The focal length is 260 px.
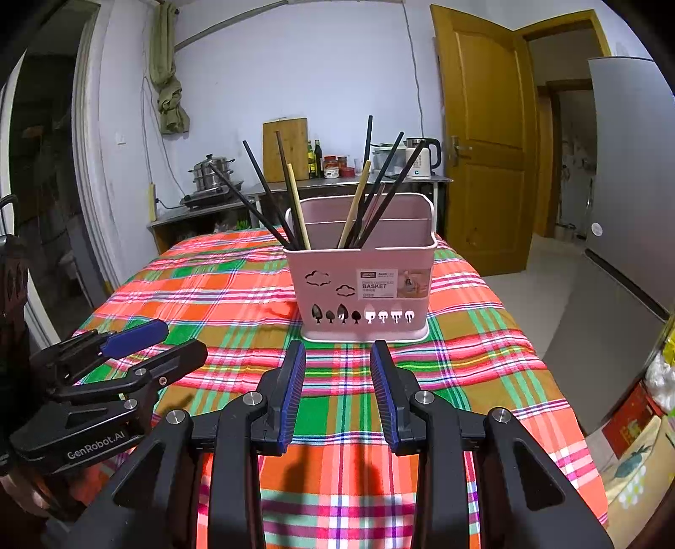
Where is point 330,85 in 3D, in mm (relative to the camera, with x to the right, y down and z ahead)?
(-31, -1316, 1362)

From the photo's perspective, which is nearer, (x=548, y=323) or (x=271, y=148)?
(x=548, y=323)

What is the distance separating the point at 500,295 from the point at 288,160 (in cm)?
166.3

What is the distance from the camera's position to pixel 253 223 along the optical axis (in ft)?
4.439

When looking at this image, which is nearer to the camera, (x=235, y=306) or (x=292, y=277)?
(x=292, y=277)

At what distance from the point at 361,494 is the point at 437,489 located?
0.130 metres

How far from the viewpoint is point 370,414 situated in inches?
7.47

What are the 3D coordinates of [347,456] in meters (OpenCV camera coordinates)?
(0.009, 0.125, 0.159)

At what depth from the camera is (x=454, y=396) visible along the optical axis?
194 mm

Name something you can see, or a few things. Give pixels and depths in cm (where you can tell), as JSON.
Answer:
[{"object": "grey fridge", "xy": [633, 178]}, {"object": "pink utensil basket", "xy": [363, 287], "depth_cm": 24.6}, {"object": "plaid tablecloth", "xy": [210, 292], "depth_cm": 40.0}, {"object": "open yellow door", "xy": [481, 139], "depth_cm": 122.8}]

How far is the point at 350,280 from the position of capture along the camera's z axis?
24.4cm

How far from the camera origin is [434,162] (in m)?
1.264

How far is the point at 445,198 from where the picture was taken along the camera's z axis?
1454mm

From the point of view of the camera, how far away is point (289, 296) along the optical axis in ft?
1.220

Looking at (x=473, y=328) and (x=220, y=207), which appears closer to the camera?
(x=473, y=328)

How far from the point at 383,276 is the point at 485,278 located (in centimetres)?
178.8

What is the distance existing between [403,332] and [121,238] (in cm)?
150.2

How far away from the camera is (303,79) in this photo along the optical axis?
1.332 meters
